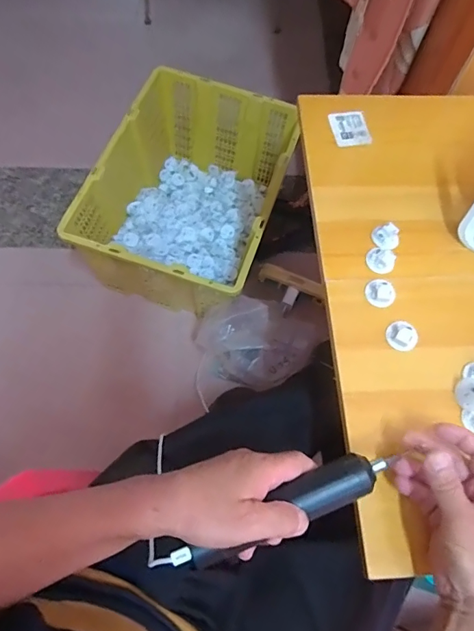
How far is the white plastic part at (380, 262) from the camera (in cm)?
52.1
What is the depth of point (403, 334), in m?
0.48
